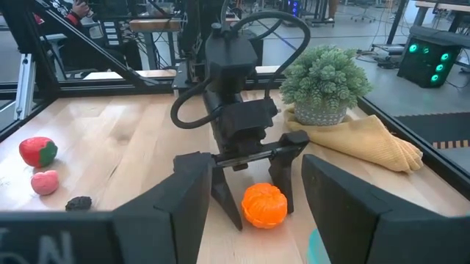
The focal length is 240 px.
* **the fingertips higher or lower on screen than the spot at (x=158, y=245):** higher
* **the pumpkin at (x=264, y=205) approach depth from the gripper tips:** 12 centimeters
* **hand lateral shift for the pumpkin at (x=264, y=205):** right 2 centimeters
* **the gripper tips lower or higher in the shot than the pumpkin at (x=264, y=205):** higher
